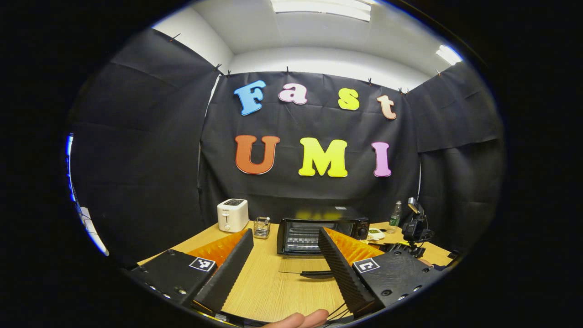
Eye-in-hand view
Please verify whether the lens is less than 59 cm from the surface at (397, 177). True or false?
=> False
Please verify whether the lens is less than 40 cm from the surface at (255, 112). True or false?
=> False
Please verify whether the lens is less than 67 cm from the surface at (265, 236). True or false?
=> True
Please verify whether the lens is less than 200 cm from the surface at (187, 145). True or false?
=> True
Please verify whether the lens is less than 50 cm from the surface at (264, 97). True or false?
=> False
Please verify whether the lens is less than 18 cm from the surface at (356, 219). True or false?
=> False
